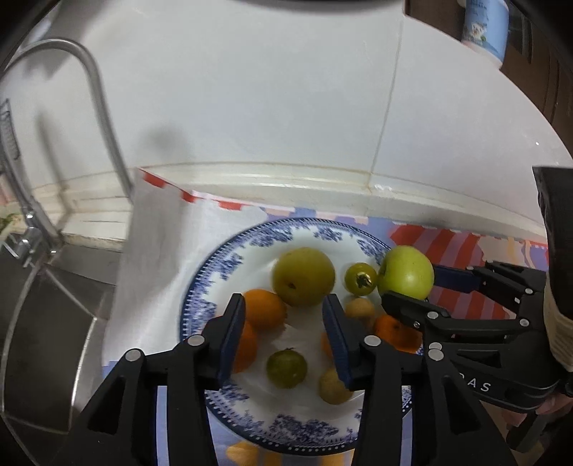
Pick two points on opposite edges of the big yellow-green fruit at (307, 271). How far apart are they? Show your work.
Physical size ≈ 4.8 cm
Opposite edges: (280, 298), (325, 254)
Size in the image = √((325 - 280)² + (298 - 254)²) = 63 px
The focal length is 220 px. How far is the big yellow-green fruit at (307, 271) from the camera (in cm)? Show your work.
Distance from the camera = focal length · physical size / size in the image = 220 · 4.8 / 63 = 16.8 cm
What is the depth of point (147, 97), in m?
0.161
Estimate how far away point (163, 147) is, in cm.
21.1
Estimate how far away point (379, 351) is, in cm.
6.9
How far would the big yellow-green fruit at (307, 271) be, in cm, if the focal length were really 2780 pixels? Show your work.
Distance from the camera = focal length · physical size / size in the image = 2780 · 4.8 / 63 = 211.8 cm
